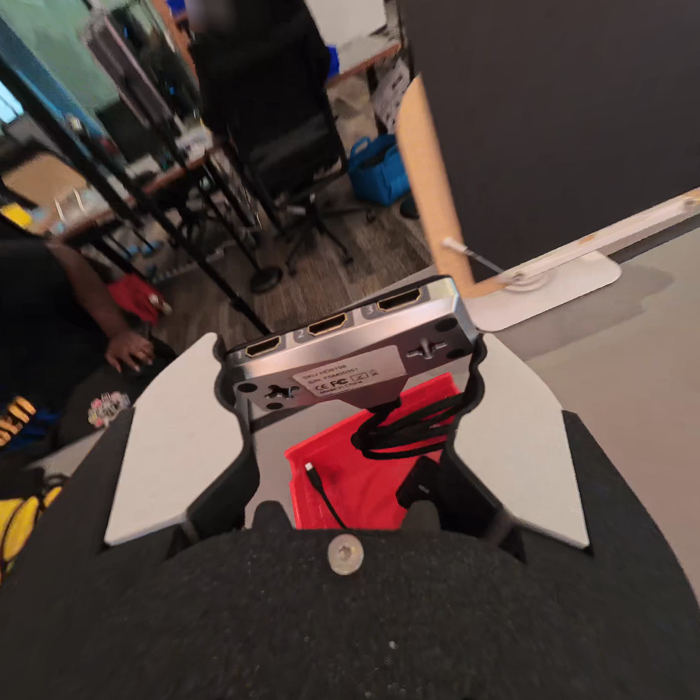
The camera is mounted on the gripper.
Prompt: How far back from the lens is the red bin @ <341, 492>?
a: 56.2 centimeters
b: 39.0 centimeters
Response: b: 39.0 centimeters

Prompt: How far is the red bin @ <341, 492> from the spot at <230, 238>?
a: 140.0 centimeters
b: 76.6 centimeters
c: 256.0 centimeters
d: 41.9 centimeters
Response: c: 256.0 centimeters

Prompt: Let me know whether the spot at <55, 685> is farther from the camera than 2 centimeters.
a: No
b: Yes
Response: b: Yes

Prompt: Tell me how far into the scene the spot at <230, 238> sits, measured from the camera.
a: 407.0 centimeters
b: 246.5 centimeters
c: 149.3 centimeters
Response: b: 246.5 centimeters

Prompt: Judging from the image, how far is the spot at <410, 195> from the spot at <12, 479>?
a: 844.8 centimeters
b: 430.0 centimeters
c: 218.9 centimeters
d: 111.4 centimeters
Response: c: 218.9 centimeters

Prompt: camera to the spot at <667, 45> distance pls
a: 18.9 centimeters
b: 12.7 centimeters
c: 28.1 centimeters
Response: c: 28.1 centimeters

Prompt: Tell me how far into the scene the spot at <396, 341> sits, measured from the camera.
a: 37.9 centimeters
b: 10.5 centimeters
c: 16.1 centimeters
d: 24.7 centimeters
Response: b: 10.5 centimeters

